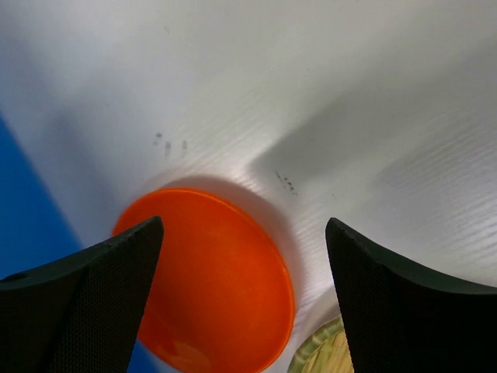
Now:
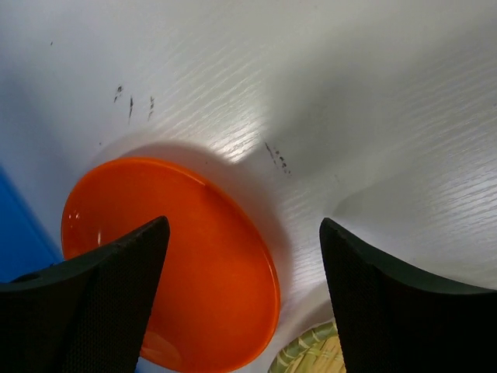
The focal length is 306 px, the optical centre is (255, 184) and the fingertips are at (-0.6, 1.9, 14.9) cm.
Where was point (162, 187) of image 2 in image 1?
[193, 210]
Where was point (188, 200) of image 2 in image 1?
[214, 220]
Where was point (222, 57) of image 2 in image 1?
[240, 109]
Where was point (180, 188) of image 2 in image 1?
[208, 210]
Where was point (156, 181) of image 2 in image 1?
[187, 206]
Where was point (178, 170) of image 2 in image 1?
[205, 195]
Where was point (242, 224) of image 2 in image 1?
[260, 238]
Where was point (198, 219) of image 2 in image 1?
[222, 235]
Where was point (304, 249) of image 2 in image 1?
[314, 258]
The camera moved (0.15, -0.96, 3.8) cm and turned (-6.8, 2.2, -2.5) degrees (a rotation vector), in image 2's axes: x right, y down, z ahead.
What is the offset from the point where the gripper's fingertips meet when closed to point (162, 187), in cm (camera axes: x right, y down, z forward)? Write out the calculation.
Match in image 1: (193, 210)
Lens distortion: small
Corrected for the turn = (193, 210) rotated by (6.8, -2.2, 2.5) degrees = (181, 171)
Shift in x = 181 - 162 = 19 px
Pixels from centre = 181 - 255 = -74 px
Depth = (focal length · move right - pixels from centre · move ahead) / shift = (306 · 0.15 - (-74) · 3.8) / 19 = (45.9 - (-281.2)) / 19 = 327.1 / 19 = 17.2 cm
Right of the camera = (x - centre x) · depth / focal length = (162 - 255) · 17.2 / 306 = -5.2 cm
Down from the camera = (y - centre y) · depth / focal length = (187 - 184) · 17.2 / 306 = 0.2 cm
From the fingertips = (right, down, depth) - fingertips = (-5.2, 0.2, 17.2) - (-0.6, 1.9, 14.9) = (-4.6, -1.7, 2.3) cm
Is that point where the fingertips would close? no
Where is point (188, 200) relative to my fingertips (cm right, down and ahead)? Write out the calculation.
Match in image 1: (214, 220)
Lens distortion: small
Corrected for the turn = (214, 220) rotated by (6.8, -2.2, 2.5) degrees = (202, 182)
Shift in y = 182 - 200 = -18 px
Pixels from centre = 182 - 184 = -2 px
Depth = (focal length · move down - pixels from centre · move ahead) / shift = (306 · (-0.96) - (-2) · 3.8) / (-18) = (-293.76 - (-7.6)) / (-18) = -286.16 / (-18) = 15.9 cm
Right of the camera = (x - centre x) · depth / focal length = (188 - 255) · 15.9 / 306 = -3.5 cm
Down from the camera = (y - centre y) · depth / focal length = (200 - 184) · 15.9 / 306 = 0.8 cm
From the fingertips = (right, down, depth) - fingertips = (-3.5, 0.8, 15.9) - (-0.6, 1.9, 14.9) = (-2.9, -1.1, 1.0) cm
Is that point where the fingertips would close? maybe
